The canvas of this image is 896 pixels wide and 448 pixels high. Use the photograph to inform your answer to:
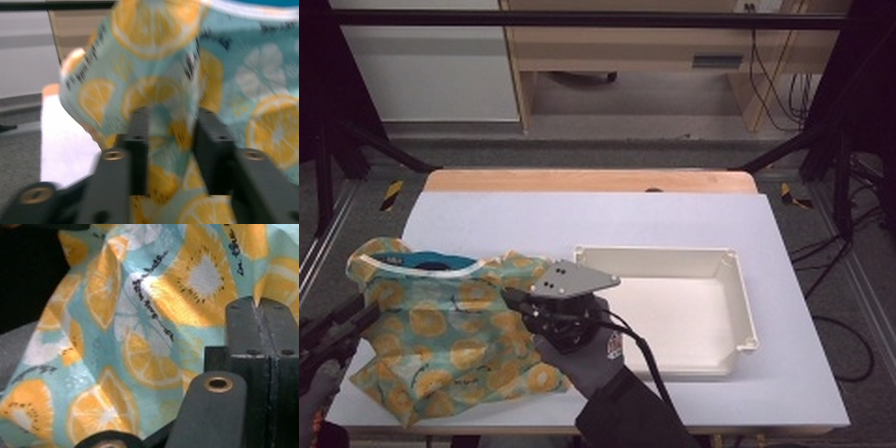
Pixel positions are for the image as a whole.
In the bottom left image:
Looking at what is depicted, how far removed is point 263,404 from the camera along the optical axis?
7.9 centimetres

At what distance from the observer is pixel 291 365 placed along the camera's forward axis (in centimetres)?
7.5

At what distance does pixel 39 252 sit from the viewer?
125.2cm

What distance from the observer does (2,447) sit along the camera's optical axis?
3.967 feet

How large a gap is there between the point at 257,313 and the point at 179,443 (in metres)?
0.058

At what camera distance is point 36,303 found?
1.359 metres

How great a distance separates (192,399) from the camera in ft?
0.216

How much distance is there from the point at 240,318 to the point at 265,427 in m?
0.030

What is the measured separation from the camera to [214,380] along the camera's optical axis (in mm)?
71

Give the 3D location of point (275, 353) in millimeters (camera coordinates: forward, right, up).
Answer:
(77, 28, -4)

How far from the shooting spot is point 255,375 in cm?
7.8

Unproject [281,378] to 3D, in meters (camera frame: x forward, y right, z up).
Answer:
(0.076, 0.029, -0.010)

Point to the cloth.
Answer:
(204, 280)
